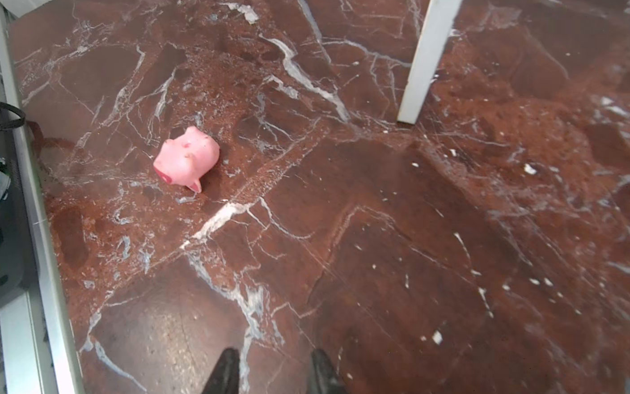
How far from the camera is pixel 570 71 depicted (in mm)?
239

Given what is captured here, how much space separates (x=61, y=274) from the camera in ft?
0.614

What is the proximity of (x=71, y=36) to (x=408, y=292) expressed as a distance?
1.349 feet

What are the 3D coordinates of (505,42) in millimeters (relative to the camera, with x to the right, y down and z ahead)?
(143, -112, 255)

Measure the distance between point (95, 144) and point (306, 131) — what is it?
182 millimetres

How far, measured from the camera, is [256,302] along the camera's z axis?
7.00 inches

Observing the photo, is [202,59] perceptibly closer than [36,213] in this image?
No

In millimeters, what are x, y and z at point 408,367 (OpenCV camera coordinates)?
(45, 80, 164)

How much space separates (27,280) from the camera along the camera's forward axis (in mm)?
180

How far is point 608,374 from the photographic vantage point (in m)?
0.163

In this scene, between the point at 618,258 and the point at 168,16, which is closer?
the point at 618,258

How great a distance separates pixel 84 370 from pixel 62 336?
28mm

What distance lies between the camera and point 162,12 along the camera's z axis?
30.6cm

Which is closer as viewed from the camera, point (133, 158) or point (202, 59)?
point (133, 158)

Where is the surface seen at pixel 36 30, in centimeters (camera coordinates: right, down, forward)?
(-33.3, -18.7, 31.1)

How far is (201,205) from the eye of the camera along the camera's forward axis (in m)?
0.206

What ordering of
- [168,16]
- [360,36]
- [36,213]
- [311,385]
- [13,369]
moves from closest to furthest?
[311,385] → [13,369] → [36,213] → [360,36] → [168,16]

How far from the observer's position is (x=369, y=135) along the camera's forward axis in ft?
0.737

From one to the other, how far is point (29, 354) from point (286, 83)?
25.1cm

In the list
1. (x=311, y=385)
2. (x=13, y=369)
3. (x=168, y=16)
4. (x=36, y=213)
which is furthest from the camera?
(x=168, y=16)

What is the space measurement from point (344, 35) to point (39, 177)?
0.937 feet

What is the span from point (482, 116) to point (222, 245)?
0.195 meters

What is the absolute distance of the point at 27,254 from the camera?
186 millimetres
